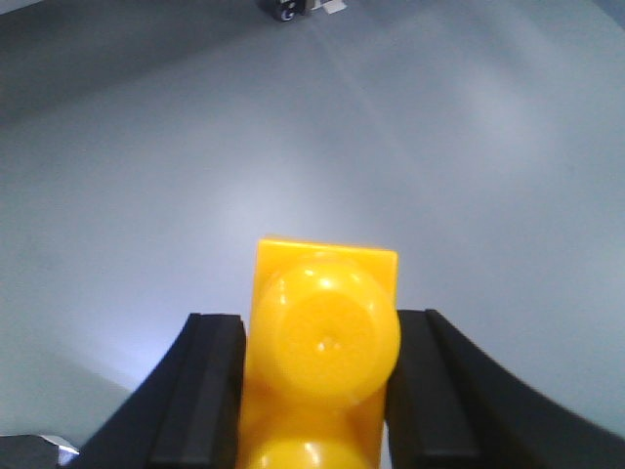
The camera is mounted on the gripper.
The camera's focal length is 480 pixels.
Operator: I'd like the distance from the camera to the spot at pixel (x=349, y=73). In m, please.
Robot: From the lens, the spot at pixel (x=349, y=73) is about 1.448m away.
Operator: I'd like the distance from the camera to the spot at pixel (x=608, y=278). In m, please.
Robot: From the lens, the spot at pixel (x=608, y=278) is about 1.283m away.
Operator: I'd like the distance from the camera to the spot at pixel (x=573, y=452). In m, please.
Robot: From the lens, the spot at pixel (x=573, y=452) is about 0.068m away.
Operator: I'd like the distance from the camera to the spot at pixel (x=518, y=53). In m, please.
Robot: From the lens, the spot at pixel (x=518, y=53) is about 1.583m away.
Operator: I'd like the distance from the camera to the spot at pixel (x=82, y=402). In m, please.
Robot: From the lens, the spot at pixel (x=82, y=402) is about 0.985m away.
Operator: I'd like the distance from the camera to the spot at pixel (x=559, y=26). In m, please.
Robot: From the lens, the spot at pixel (x=559, y=26) is about 1.662m away.
